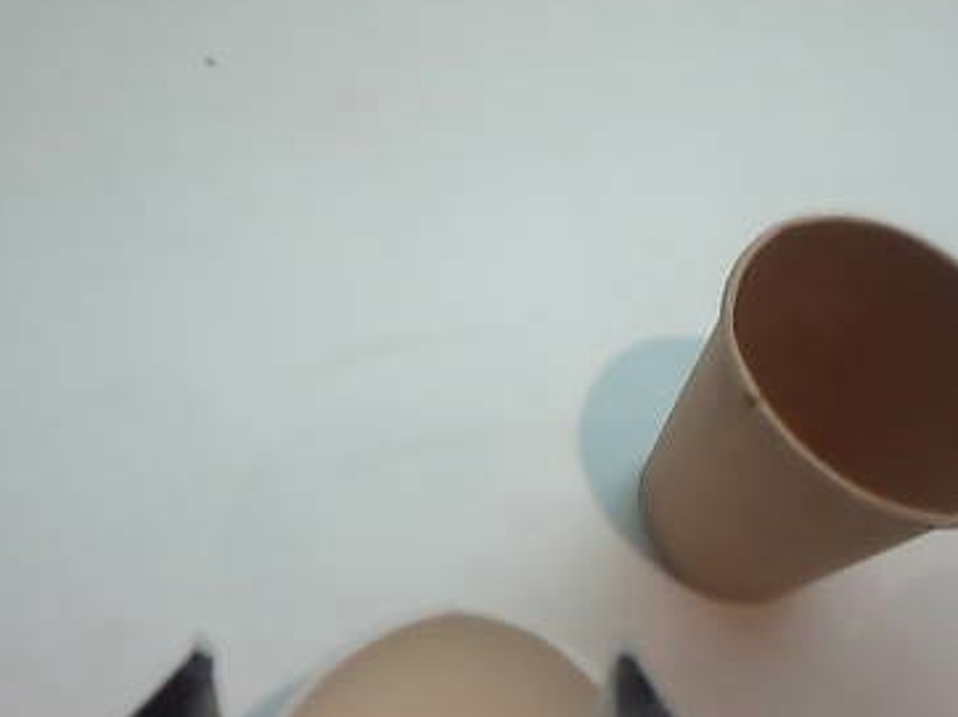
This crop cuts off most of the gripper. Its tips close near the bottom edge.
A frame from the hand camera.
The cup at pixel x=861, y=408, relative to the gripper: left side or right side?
right
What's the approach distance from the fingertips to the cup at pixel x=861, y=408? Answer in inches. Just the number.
7.5
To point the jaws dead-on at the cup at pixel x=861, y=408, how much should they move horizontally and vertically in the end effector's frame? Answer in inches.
3.7 right, 4.6 down
